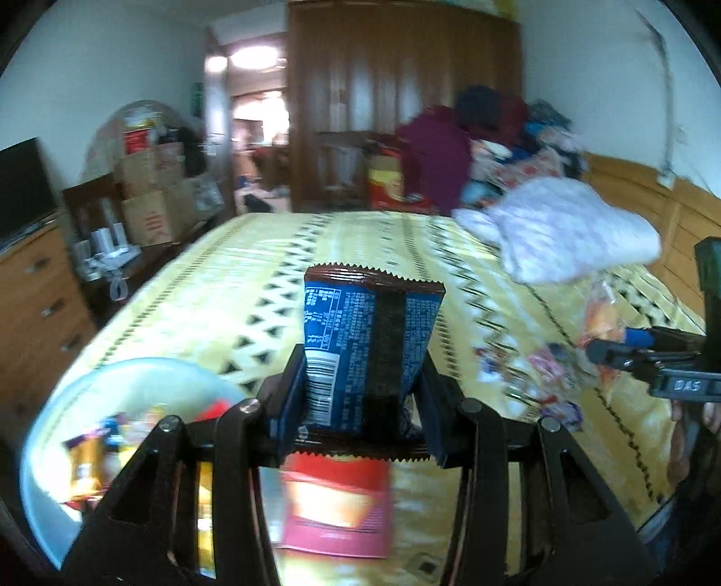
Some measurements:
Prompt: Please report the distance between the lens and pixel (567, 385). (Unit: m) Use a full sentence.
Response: The depth of pixel (567, 385) is 0.395 m.

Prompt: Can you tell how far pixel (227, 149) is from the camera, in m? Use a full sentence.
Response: In camera coordinates, pixel (227, 149) has a depth of 2.097 m.

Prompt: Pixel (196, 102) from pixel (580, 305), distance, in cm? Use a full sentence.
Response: The estimated distance from pixel (580, 305) to pixel (196, 102) is 300.1 cm.

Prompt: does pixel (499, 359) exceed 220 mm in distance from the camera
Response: Yes.

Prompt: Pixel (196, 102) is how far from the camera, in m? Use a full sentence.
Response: Pixel (196, 102) has a depth from the camera of 1.805 m.

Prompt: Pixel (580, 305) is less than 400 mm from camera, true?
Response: No.

